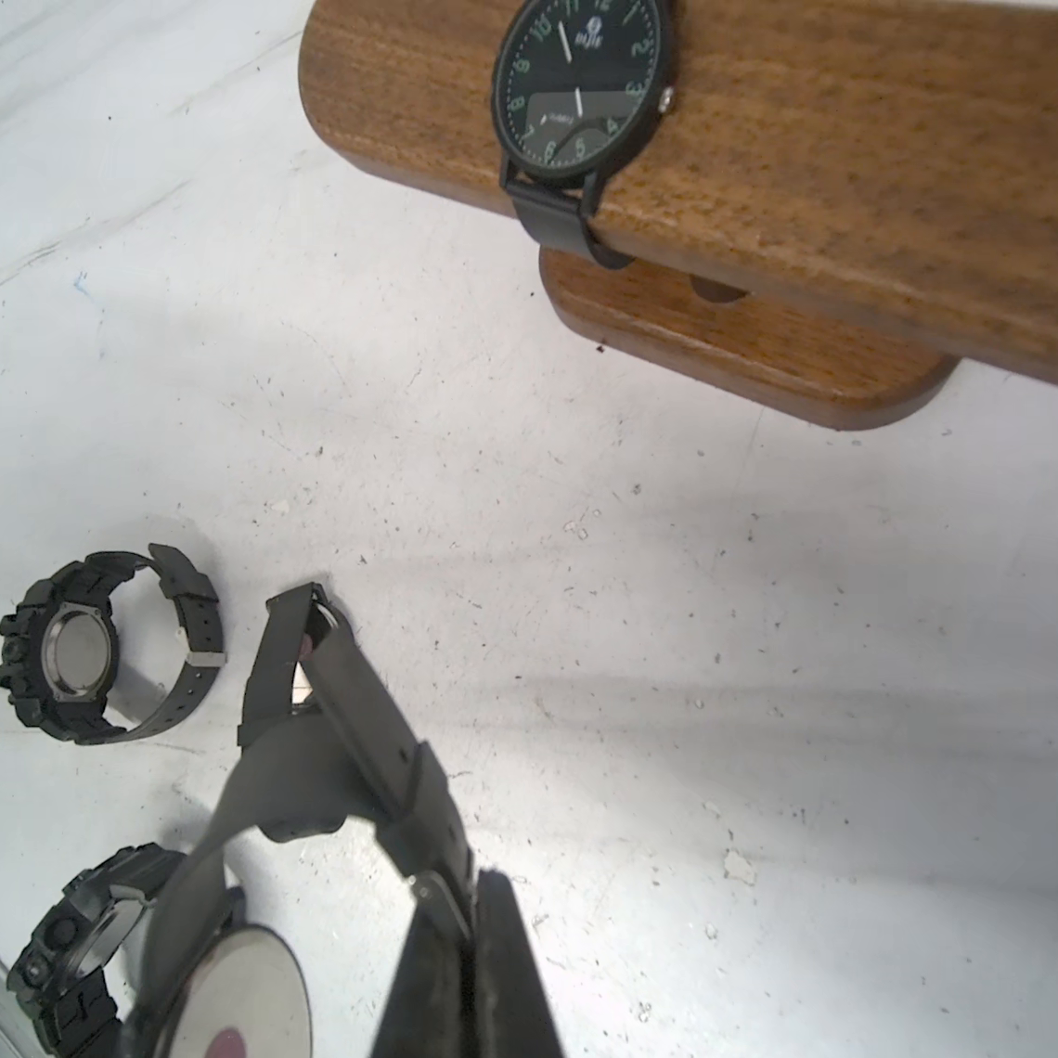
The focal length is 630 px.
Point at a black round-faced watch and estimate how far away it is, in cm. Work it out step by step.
Location: (581, 83)
Edge pixels: (496, 134), (651, 134)
Span in the image = 651 - 496 = 155 px
Real span ≈ 3.5 cm
Distance = focal length × real span / span in the image = 630 × 3.5 / 155 = 14.2 cm
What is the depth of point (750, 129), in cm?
12.6
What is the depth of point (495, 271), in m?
0.24
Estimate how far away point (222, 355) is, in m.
0.29
